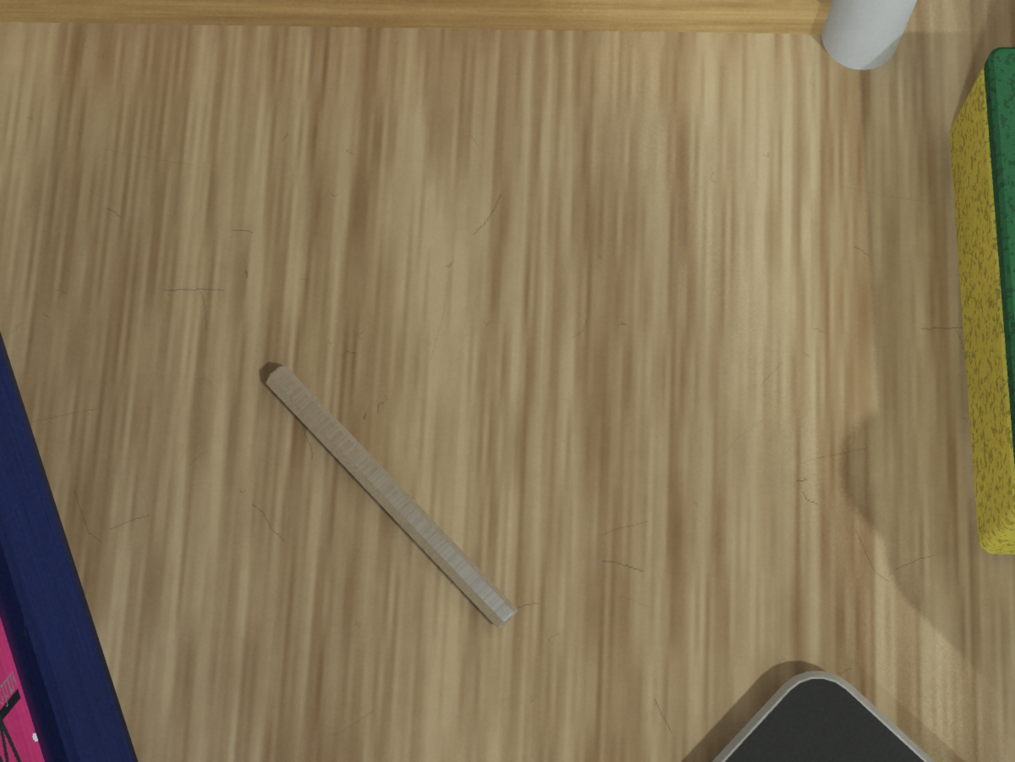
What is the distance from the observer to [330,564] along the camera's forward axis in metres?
0.45

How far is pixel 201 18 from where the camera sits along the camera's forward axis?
1.600ft

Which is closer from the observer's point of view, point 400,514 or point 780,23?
point 400,514

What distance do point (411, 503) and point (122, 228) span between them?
0.10m

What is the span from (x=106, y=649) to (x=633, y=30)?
0.19m

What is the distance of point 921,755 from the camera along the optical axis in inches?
16.99

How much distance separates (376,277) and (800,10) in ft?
0.39

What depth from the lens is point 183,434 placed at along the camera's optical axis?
0.46m

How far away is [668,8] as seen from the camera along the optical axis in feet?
1.58

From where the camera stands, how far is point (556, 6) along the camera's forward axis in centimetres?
48.1

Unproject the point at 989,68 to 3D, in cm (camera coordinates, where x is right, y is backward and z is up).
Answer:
(10.5, -44.6, 6.8)

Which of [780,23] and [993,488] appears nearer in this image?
[993,488]

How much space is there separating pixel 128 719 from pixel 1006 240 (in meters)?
0.21

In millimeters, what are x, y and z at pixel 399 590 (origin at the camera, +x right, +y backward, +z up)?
(-24, -449, -46)

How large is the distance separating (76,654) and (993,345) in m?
0.26

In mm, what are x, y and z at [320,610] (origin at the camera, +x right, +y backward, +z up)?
(-41, -447, -50)

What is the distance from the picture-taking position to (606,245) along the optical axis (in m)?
0.47

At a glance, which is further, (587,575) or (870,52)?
(870,52)

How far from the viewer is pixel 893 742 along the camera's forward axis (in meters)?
0.43

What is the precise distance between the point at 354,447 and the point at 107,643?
0.224 ft

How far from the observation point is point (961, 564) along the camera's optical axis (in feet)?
1.49
